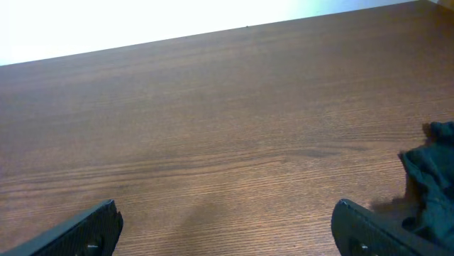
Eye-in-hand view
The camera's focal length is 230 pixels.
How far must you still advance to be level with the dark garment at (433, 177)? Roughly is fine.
12 cm
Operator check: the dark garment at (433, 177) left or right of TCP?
Right
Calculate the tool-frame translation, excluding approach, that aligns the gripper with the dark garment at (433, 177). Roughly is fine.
21 cm to the right, 7 cm down
